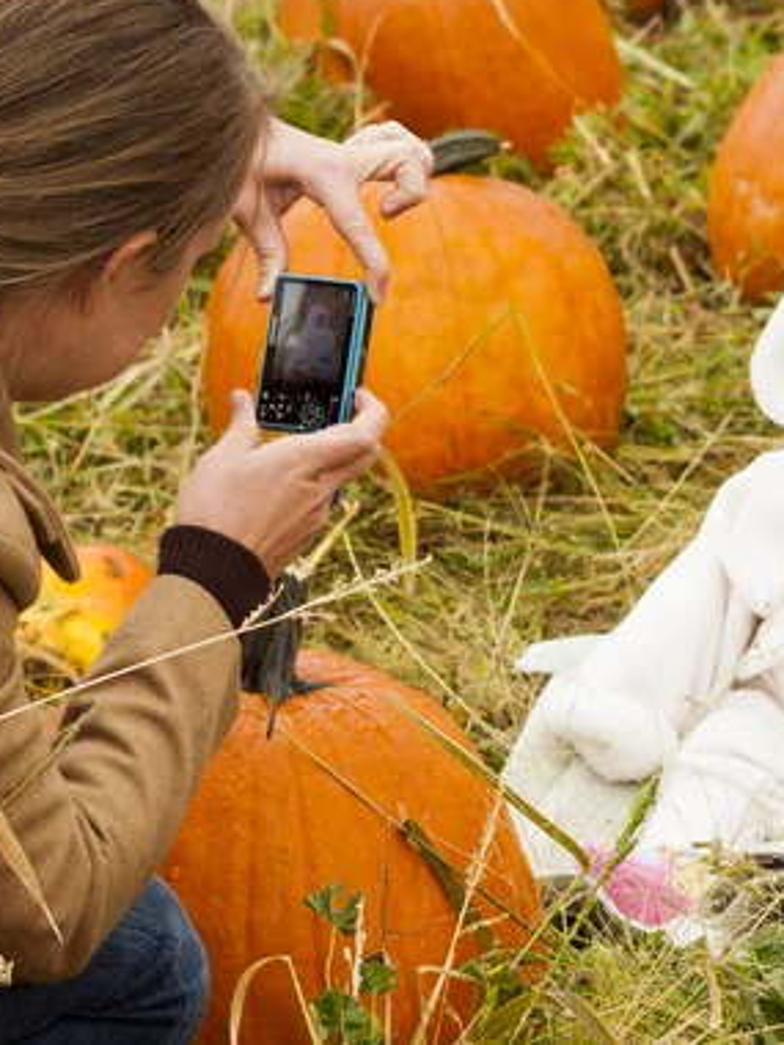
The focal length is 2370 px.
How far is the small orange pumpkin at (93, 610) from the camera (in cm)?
391.8
